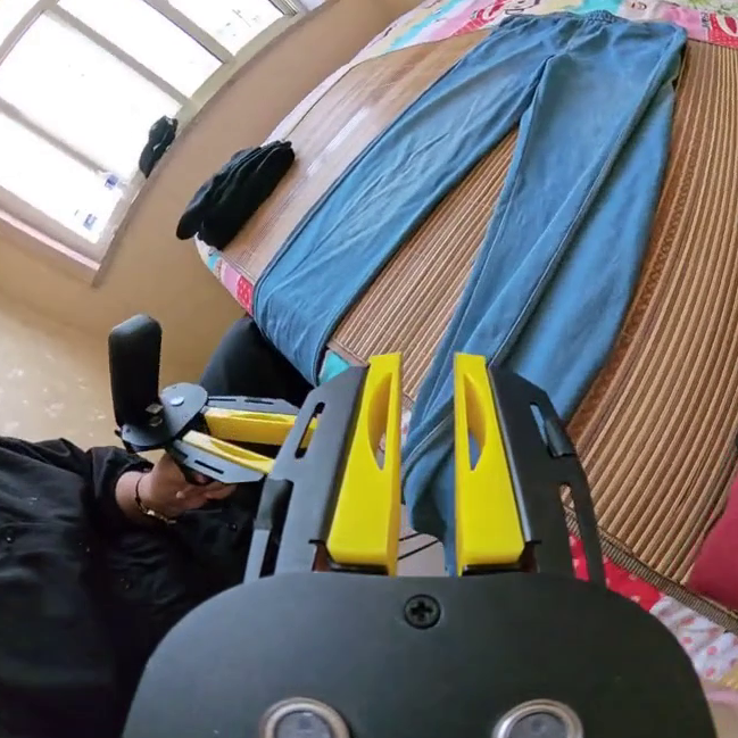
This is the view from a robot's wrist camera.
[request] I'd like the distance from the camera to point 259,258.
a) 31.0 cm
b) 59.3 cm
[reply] b)
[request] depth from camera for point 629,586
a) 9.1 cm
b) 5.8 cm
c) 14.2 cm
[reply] c)
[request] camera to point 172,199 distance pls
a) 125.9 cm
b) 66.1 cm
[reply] a)
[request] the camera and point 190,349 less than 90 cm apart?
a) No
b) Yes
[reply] a)
